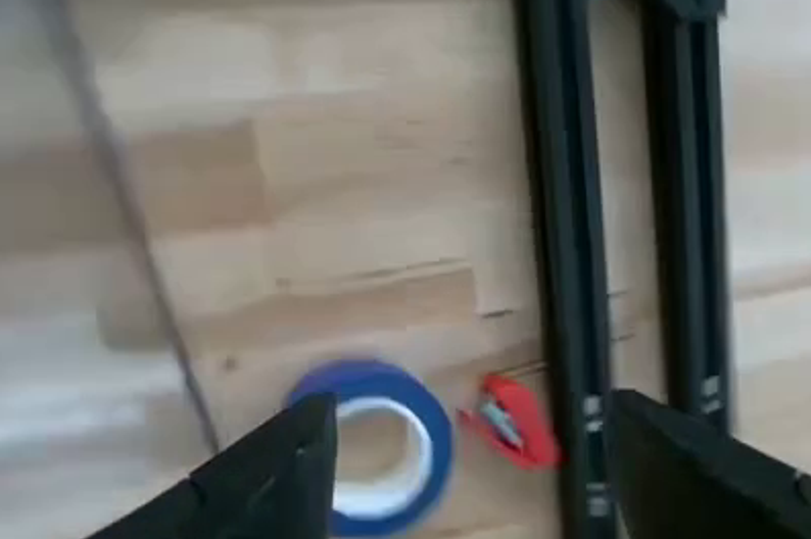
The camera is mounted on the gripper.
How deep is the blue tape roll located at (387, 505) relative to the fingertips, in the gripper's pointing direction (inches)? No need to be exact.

5

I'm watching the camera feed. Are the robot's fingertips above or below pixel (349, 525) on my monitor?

above

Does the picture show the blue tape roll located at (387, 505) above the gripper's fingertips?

no

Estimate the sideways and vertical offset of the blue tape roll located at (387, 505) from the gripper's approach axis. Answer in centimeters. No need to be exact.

left: 2; down: 11

